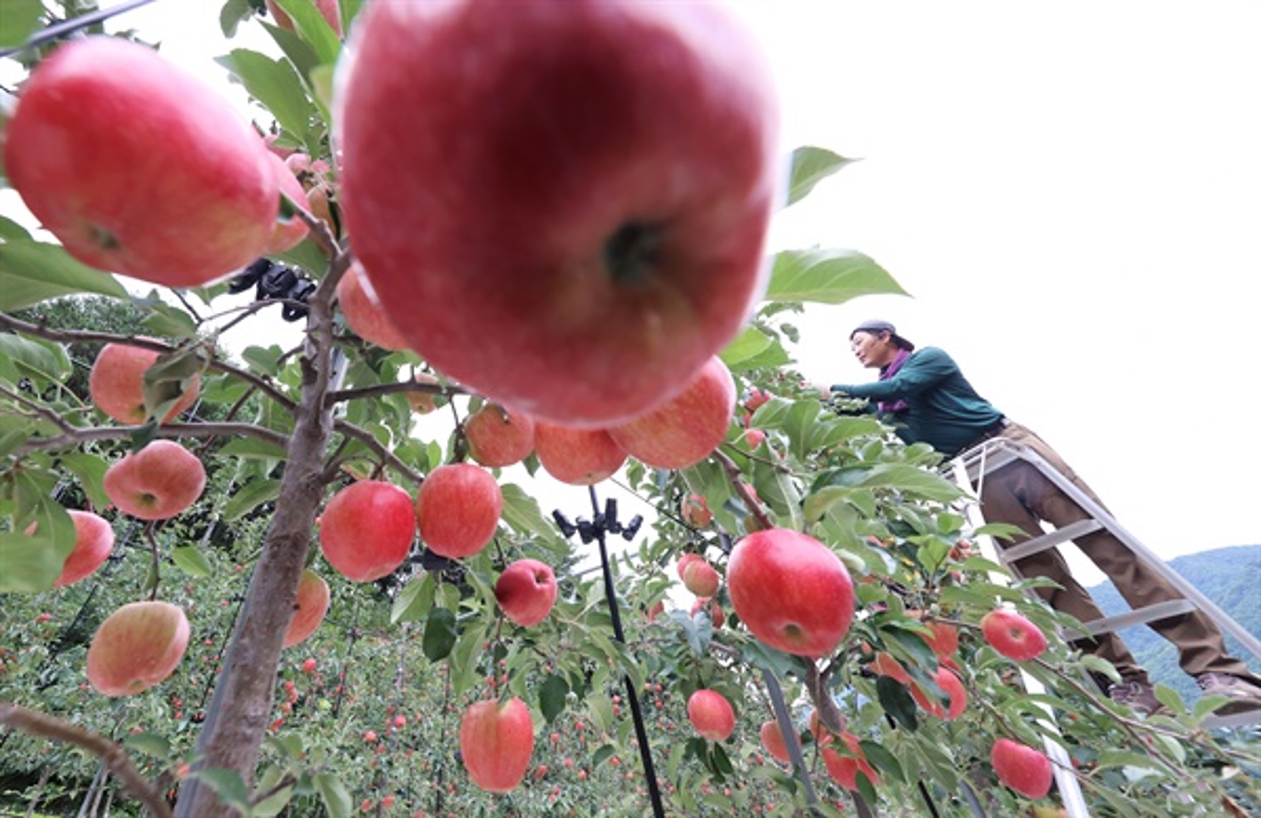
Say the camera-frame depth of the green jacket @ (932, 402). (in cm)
206

